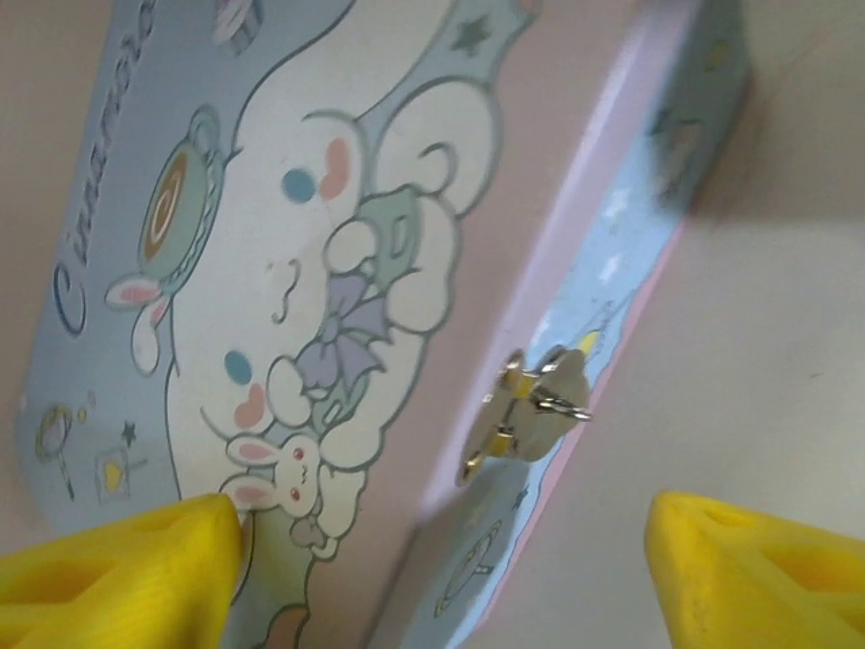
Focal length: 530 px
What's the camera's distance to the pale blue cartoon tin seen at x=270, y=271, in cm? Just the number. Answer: 9.5
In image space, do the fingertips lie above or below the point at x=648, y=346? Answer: below
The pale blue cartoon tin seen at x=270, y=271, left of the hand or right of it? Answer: left
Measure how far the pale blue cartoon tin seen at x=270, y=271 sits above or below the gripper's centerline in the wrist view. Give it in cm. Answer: up 3.9
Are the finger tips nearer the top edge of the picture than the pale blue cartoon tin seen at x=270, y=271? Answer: no
